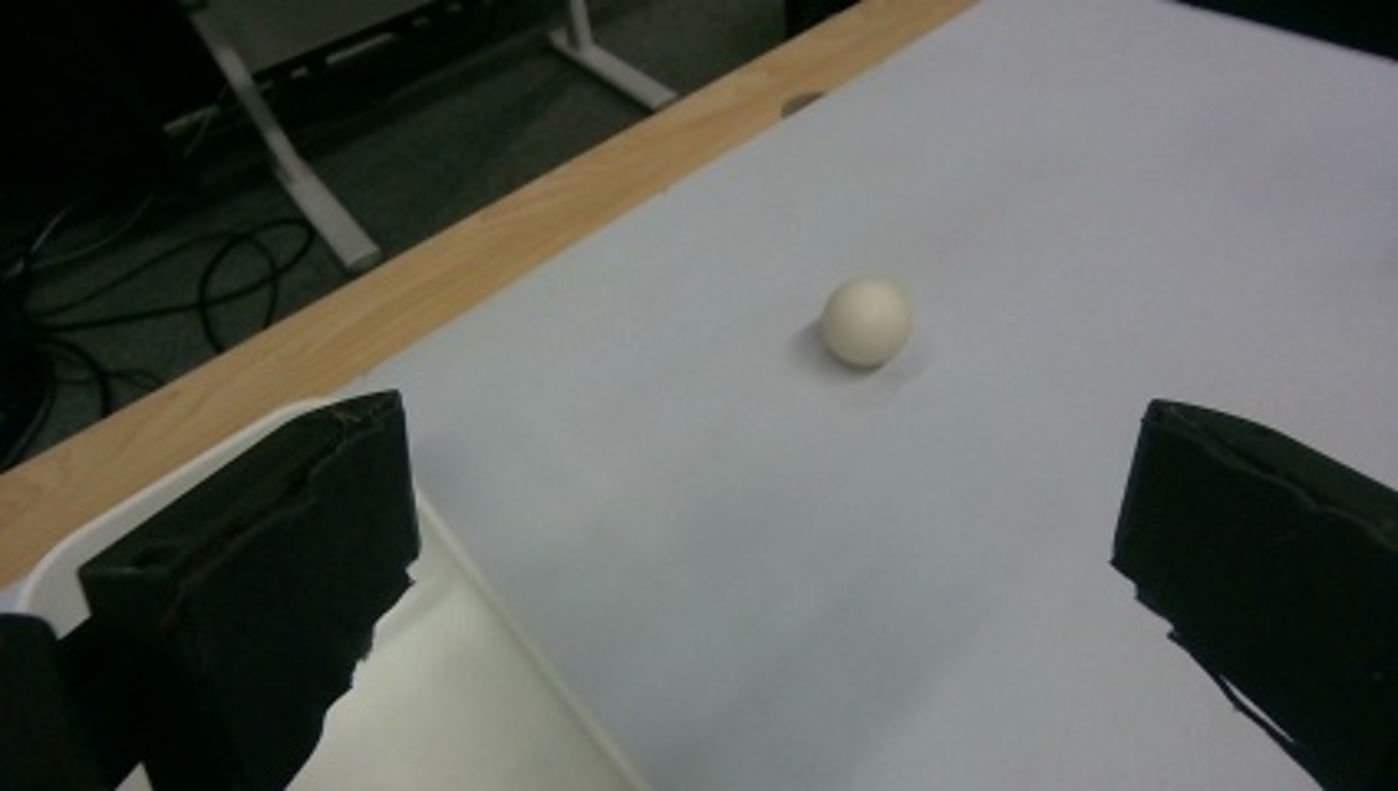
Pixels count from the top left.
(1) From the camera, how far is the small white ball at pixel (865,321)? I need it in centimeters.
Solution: approx. 31.4 centimeters
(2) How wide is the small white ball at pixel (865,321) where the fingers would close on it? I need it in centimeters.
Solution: approx. 3.8 centimeters
